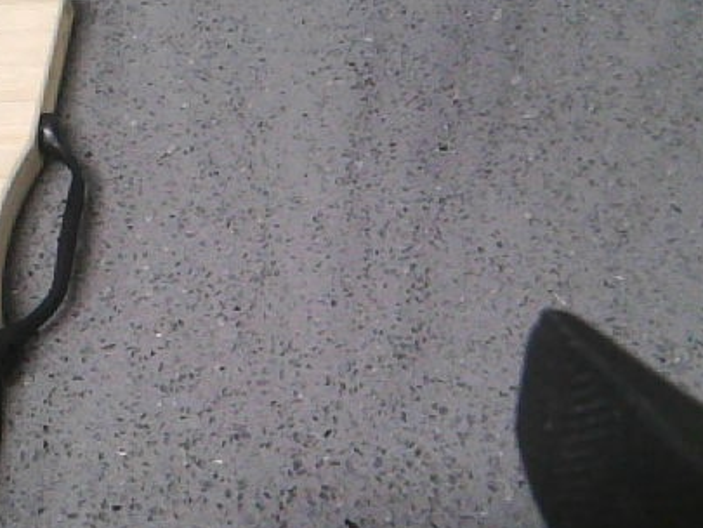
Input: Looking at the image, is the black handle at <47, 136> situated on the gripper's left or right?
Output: left
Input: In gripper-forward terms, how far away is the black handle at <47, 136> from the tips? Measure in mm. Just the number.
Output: 229
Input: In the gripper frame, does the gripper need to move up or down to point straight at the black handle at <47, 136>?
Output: down
